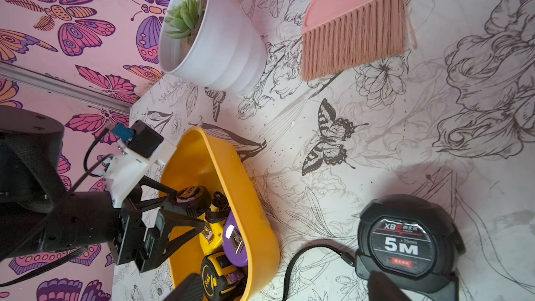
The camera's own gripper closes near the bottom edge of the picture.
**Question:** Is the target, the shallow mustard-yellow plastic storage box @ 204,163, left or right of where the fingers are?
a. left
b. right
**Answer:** a

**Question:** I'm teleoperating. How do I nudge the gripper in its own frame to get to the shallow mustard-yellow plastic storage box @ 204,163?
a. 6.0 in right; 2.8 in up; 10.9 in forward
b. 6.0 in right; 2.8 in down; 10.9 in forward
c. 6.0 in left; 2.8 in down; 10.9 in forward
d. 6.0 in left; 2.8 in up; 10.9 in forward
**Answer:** c

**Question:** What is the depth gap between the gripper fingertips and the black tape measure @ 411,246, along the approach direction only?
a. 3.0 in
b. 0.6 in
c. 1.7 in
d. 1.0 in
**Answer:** c

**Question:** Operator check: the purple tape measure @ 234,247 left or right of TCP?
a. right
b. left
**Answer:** b

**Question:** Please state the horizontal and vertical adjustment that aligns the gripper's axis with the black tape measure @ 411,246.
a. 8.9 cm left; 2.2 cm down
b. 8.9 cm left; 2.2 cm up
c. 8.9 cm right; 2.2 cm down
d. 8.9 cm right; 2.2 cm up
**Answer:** c

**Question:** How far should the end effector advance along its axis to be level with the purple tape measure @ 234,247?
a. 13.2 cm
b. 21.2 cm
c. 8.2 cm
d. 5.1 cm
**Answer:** a

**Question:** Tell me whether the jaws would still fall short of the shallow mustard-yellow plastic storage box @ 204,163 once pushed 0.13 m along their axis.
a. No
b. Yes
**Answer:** b

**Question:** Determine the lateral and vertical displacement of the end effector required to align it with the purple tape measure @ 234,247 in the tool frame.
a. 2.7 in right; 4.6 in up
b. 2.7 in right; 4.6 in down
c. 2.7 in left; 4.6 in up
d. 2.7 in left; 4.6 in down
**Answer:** d

